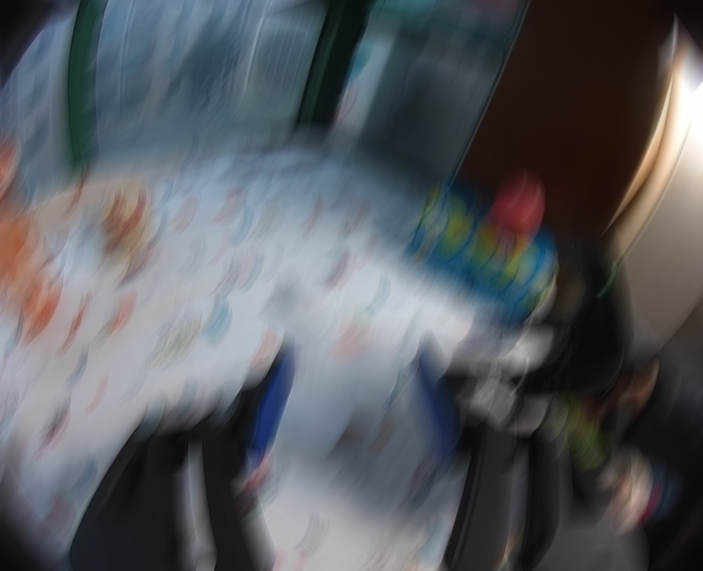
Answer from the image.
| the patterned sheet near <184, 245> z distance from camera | 30 cm |
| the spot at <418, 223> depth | 38 cm |
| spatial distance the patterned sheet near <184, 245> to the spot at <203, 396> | 20 cm |
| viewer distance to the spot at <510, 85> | 32 cm |
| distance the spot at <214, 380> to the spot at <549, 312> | 32 cm |
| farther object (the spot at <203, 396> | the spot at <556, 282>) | the spot at <556, 282> |
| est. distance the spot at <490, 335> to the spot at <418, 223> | 20 cm |
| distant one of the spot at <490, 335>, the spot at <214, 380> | the spot at <490, 335> |
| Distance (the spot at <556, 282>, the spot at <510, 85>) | 39 cm |
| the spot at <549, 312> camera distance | 22 cm |
